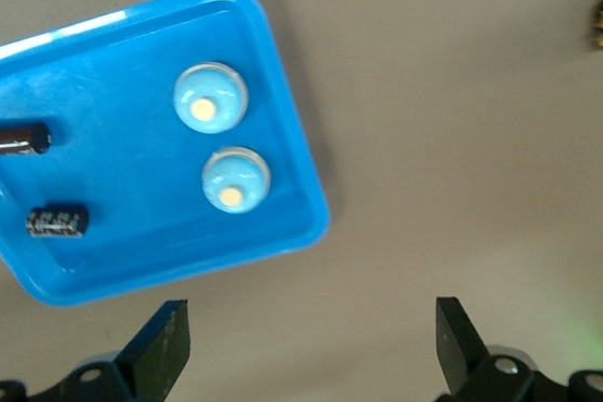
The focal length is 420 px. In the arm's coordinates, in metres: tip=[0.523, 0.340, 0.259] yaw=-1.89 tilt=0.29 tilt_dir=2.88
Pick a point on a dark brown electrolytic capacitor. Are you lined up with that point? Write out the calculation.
Dark brown electrolytic capacitor: at (26, 139)
Spot straight below the gripper: (320, 107)
Offset right in the picture ≈ -0.263 m
Offset up in the picture ≈ -0.013 m
Picture right, in the arm's axes = (cos(yaw), sin(yaw)) = (cos(-1.89), sin(-1.89)) = (-0.314, -0.949)
Picture up, in the arm's axes = (-sin(yaw), cos(yaw)) = (0.949, -0.314)
Move = offset right · picture right + offset up · picture up = -0.263 · (-0.314, -0.949) + (-0.013) · (0.949, -0.314) = (0.070, 0.254) m
Goal = tip + move = (0.523, 0.340) + (0.070, 0.254) = (0.593, 0.594) m
Length of the move = √(0.070² + 0.254²) = 0.263 m
Lined up (within 0.02 m)? 0.263 ≥ 0.02, so no
